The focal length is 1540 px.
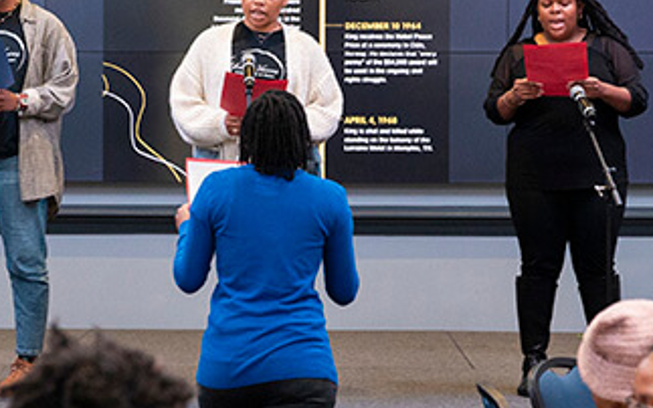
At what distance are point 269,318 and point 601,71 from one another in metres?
2.39

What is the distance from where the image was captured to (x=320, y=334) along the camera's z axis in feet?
13.1

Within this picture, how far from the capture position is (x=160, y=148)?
788 cm

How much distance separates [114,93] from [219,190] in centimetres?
405

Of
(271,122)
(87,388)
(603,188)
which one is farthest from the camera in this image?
(603,188)

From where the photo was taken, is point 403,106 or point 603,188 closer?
point 603,188

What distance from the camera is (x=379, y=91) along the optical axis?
7.92 meters

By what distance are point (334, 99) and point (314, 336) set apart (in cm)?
183

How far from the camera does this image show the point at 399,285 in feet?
26.2

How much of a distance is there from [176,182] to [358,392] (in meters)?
2.32

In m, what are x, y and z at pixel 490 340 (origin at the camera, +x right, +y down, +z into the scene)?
(0.80, 0.67, 7.67)

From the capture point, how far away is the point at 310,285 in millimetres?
3964

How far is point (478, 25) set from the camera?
26.1ft

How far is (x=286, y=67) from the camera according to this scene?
5587 millimetres

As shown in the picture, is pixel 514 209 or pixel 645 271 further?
pixel 645 271

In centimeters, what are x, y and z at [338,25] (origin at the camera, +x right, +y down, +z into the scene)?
(6, -91, 788)

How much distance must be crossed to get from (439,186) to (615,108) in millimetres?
2455

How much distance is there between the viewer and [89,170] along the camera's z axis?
25.9ft

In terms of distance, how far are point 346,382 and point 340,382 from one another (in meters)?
0.03

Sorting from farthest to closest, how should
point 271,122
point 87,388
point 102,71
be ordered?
point 102,71 → point 271,122 → point 87,388

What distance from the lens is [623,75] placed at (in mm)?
5763

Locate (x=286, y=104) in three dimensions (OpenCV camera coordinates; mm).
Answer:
(-101, -249, 3849)

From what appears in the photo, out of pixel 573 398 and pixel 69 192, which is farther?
pixel 69 192
